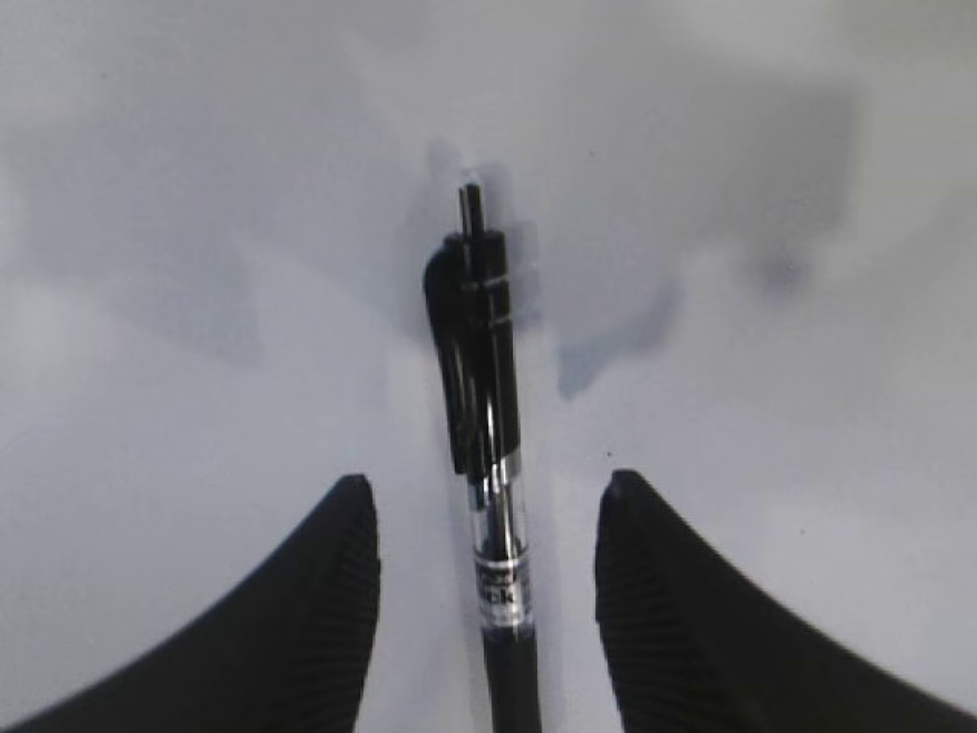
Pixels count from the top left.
Is the pointing axis of your fingers within 20 millimetres of the pen near (486,458)? Return JSON. -> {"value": true}
What forward advance puts the fingertips level with the pen near (486,458) (mm)? Return JSON. -> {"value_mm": 24}
